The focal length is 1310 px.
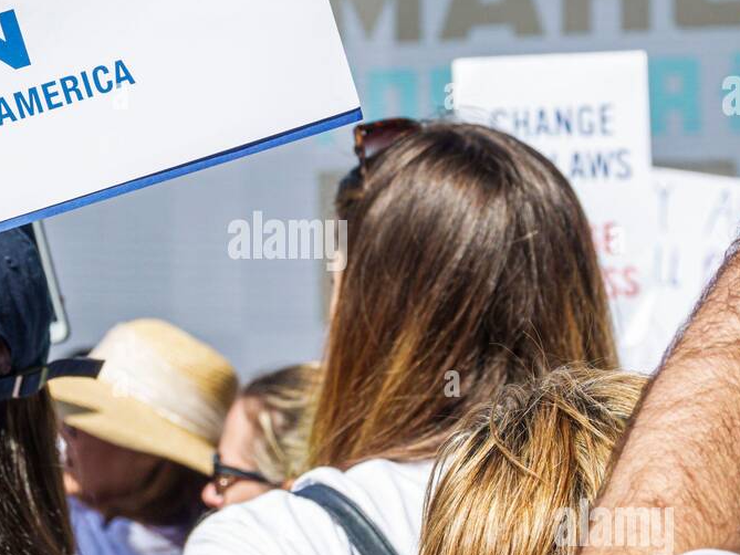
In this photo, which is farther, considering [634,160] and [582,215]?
[634,160]

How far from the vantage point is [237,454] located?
9.40 ft

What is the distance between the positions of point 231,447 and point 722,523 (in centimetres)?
202

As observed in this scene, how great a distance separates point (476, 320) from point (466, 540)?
43 cm

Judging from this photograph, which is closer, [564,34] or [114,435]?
[114,435]

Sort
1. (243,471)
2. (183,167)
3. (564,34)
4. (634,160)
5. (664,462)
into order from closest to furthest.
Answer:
1. (664,462)
2. (183,167)
3. (243,471)
4. (634,160)
5. (564,34)

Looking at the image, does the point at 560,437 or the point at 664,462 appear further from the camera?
the point at 560,437

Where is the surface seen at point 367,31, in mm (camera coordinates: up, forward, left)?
(1218, 6535, 13)

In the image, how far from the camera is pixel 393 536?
4.46 ft

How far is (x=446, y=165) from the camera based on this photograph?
1622mm

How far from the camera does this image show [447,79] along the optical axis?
256 inches

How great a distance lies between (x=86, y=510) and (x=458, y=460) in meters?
1.75

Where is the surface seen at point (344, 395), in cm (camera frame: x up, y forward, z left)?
(-15, 164, 3)

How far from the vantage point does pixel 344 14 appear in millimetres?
6552

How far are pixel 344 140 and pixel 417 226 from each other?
540cm

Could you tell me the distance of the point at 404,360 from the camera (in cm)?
158

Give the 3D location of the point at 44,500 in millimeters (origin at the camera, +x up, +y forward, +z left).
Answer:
(-283, 1645, 413)

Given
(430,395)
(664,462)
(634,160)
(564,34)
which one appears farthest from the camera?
(564,34)

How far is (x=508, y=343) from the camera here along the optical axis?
1.60 meters

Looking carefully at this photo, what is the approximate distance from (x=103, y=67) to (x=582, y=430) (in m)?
0.57

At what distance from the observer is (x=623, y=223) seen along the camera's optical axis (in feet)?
12.6

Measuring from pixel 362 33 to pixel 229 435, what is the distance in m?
3.97

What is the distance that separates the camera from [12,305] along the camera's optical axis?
5.21 ft
